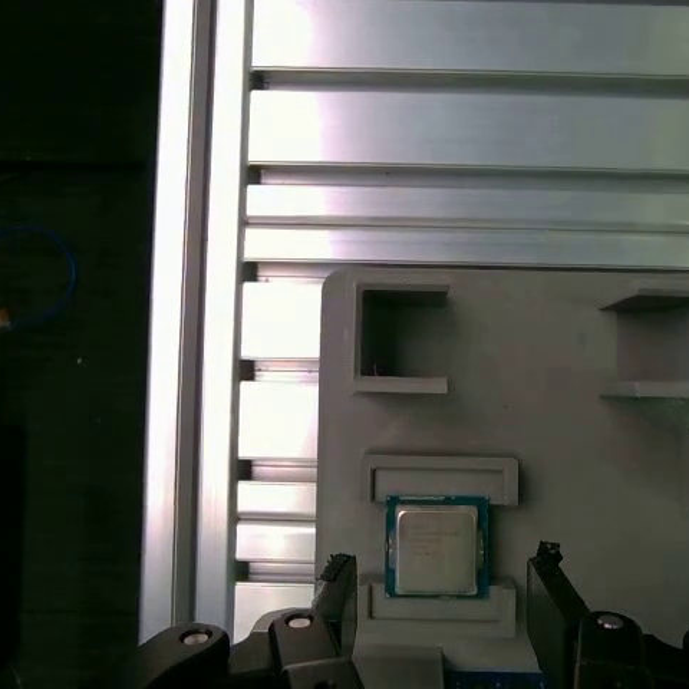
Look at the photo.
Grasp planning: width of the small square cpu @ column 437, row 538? Side to side, the width of the small square cpu @ column 437, row 538 is about 3.7 centimetres.
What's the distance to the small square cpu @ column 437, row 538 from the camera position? From where the picture was taken, the small square cpu @ column 437, row 538 is about 20.5 centimetres away.
